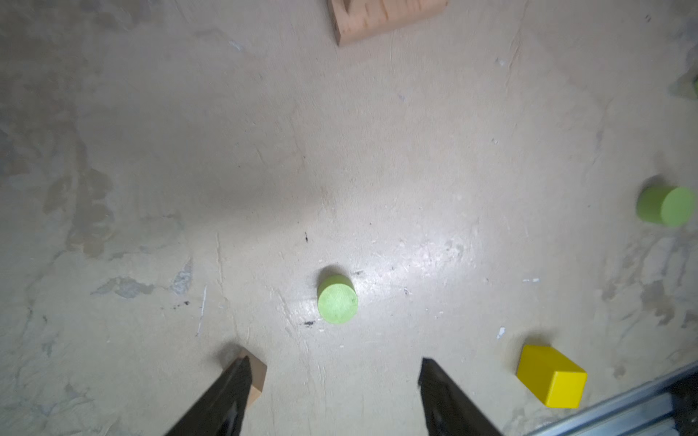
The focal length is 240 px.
Question: Fingertips: closer than 5 centimeters to the lime green disc located at (338,300)? True or false?
Answer: false

